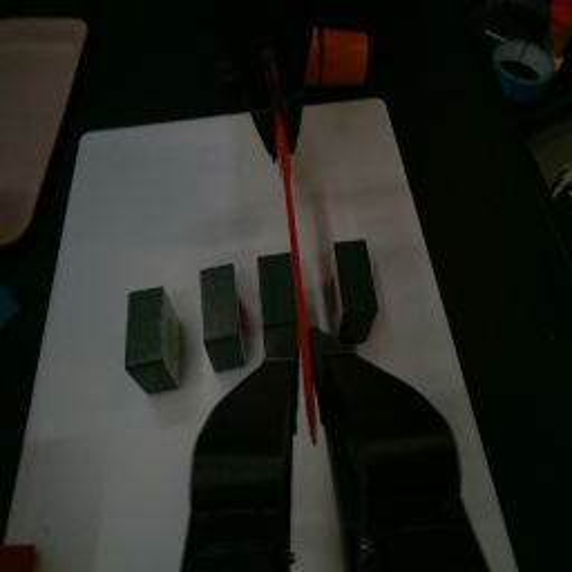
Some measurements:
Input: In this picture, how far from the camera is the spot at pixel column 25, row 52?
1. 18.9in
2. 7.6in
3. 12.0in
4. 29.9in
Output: 3.
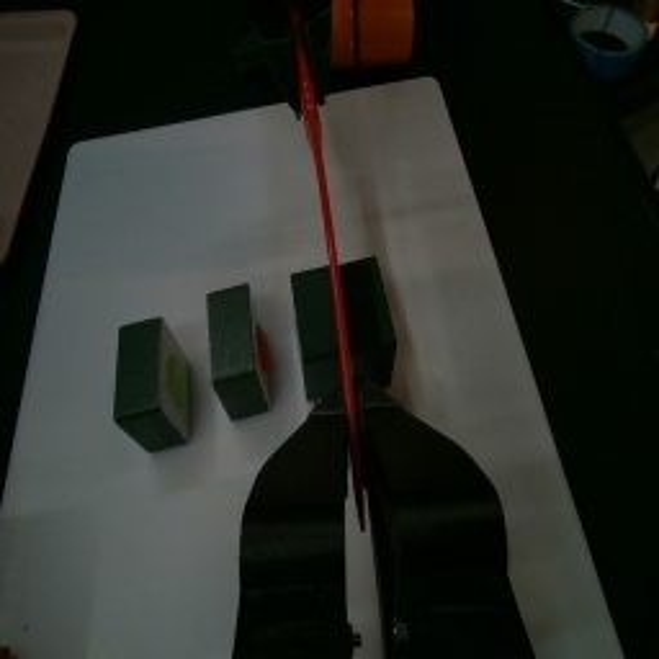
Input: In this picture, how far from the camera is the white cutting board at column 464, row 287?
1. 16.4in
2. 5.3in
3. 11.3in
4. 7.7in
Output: 4.
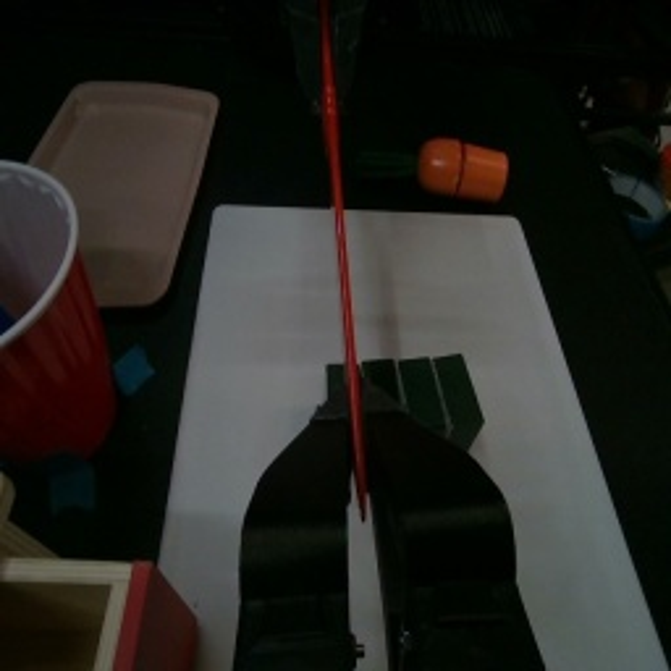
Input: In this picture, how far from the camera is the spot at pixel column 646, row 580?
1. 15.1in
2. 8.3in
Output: 2.
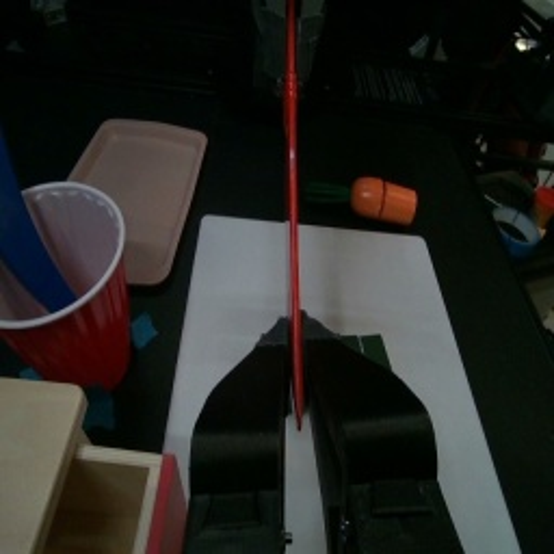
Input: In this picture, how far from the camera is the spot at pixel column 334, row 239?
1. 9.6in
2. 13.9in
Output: 2.
